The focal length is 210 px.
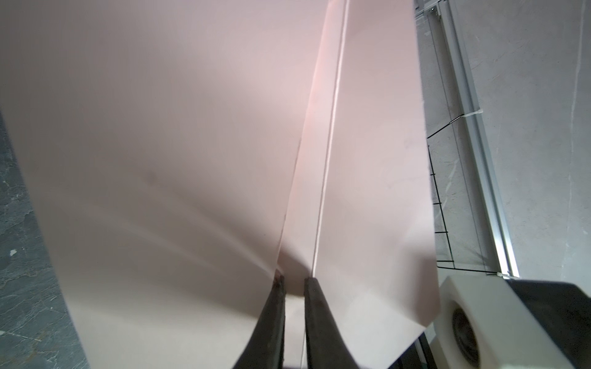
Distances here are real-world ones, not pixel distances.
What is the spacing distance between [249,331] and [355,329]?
0.054m

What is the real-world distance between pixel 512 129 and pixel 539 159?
0.258 feet

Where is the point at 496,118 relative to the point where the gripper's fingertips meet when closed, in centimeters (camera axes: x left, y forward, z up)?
(-47.0, 38.6, 17.7)

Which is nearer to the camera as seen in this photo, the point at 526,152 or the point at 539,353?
the point at 539,353

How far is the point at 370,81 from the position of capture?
0.222 ft

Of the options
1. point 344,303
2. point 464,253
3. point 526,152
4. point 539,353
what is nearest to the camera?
point 539,353

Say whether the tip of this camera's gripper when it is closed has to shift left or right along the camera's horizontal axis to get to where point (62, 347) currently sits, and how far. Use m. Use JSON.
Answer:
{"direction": "left", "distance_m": 0.286}

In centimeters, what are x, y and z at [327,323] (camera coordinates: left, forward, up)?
(-1.1, 6.8, -4.5)

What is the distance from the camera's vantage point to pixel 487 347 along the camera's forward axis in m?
0.066

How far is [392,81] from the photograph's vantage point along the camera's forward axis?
68 mm

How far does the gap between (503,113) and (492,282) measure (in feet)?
1.947

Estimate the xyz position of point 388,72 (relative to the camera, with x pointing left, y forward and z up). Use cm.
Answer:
(-3.1, 6.8, 3.2)

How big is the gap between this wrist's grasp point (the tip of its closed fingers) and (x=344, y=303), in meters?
0.028

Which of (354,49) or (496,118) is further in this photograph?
(496,118)

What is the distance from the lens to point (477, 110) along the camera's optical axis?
0.477m

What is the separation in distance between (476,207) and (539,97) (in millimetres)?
252

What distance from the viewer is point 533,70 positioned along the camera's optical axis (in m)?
0.437

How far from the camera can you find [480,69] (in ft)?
1.591

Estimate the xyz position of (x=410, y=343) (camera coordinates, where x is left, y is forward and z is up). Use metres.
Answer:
(-0.061, 0.109, -0.082)

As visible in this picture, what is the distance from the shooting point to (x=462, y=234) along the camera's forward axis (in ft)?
1.799

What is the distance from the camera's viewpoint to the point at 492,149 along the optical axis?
1.612 ft

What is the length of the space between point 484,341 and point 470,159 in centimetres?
59.8

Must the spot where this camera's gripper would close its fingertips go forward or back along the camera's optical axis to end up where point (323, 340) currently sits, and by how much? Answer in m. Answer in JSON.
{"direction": "back", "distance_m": 0.033}

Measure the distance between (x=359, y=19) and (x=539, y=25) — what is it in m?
0.653

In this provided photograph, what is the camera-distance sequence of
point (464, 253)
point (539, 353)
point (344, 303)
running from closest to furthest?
point (539, 353) < point (344, 303) < point (464, 253)

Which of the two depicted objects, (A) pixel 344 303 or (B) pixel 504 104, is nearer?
(A) pixel 344 303

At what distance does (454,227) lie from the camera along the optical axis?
55.8 cm
